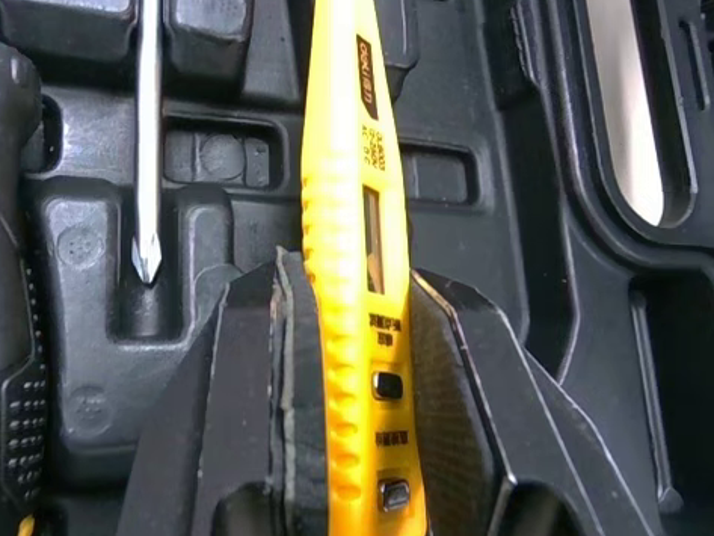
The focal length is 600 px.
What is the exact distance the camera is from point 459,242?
13.1 centimetres

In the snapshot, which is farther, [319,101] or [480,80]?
[480,80]

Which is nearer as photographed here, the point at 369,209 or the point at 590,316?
the point at 369,209

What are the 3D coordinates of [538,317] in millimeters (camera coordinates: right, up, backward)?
(41, -11, -137)

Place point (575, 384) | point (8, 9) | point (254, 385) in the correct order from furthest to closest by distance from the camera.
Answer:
1. point (575, 384)
2. point (8, 9)
3. point (254, 385)

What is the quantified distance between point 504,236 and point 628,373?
0.040 metres

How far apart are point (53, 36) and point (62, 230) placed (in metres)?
0.034

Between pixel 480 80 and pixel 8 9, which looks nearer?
pixel 8 9

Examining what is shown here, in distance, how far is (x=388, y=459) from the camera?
0.087 metres

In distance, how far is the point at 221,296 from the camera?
8.7cm

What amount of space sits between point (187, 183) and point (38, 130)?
2.6 centimetres

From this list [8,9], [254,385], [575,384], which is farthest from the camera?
[575,384]

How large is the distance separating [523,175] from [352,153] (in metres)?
0.060

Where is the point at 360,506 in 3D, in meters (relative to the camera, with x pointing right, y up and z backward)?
(0.000, -0.033, -0.083)

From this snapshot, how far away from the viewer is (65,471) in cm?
8.2

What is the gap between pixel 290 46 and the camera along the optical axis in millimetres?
116

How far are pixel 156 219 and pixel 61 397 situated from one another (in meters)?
0.031

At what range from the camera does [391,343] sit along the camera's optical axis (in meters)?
0.090

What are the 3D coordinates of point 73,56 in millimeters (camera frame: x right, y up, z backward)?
(-49, 36, -97)

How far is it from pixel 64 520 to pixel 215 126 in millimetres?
71

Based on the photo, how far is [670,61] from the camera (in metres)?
0.158

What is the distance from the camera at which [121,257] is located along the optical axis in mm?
94

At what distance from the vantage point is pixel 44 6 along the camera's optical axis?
92mm
